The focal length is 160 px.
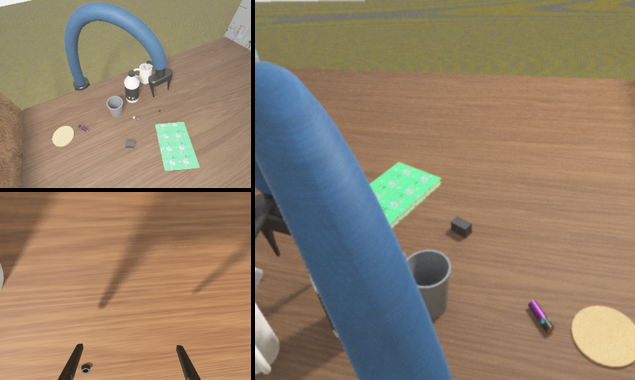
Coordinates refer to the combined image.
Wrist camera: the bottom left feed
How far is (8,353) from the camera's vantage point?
160mm

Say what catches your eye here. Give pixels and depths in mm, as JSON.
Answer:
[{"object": "nut", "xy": [85, 368], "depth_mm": 180}]

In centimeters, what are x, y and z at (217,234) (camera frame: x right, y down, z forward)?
(7.4, -4.2, 12.8)

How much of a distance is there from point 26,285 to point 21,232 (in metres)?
0.04

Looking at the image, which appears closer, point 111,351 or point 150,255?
point 150,255

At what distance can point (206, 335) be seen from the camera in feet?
0.62

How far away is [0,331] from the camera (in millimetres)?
146

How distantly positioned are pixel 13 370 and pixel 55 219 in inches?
6.72

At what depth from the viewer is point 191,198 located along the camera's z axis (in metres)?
0.11

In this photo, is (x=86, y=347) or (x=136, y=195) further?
(x=86, y=347)

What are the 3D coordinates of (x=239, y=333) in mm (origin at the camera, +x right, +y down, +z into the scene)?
(140, 58, 194)

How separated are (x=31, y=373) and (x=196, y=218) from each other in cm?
22.9

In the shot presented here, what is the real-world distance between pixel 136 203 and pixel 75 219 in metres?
0.04

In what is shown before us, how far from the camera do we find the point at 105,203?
4.20 inches

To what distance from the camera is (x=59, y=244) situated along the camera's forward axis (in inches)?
4.55

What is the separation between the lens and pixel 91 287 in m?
0.14

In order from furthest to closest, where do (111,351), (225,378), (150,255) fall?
(225,378), (111,351), (150,255)

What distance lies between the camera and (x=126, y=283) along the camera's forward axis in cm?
13.9
